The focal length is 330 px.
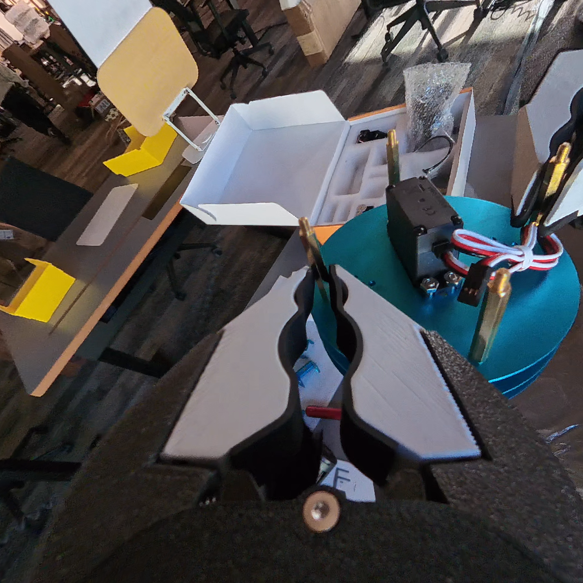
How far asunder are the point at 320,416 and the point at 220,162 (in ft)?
2.208

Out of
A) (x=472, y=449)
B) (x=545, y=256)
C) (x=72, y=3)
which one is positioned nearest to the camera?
(x=472, y=449)

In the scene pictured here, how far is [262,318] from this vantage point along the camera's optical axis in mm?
102

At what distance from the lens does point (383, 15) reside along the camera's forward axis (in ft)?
8.773

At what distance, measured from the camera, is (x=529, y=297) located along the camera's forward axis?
0.128 meters

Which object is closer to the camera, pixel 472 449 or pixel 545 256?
pixel 472 449

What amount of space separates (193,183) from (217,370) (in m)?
0.813

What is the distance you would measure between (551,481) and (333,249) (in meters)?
0.136

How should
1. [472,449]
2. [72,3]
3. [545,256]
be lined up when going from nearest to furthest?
1. [472,449]
2. [545,256]
3. [72,3]

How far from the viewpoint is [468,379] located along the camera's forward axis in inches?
2.97

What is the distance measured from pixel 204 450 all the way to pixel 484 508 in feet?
0.170

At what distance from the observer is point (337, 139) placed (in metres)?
0.791

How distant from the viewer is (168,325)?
7.266ft

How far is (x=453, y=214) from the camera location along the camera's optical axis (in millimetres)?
126

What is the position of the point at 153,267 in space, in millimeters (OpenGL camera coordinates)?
(-516, 87, -1314)

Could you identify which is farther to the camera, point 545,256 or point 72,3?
point 72,3

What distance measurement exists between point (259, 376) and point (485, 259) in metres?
0.100

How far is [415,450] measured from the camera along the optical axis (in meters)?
0.062

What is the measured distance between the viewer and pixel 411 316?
0.137 m

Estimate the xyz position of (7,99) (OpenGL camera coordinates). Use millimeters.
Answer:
(-3650, 2483, -4742)

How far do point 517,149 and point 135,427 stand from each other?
182mm

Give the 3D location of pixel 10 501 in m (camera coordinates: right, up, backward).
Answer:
(-1.516, -1.146, -1.932)
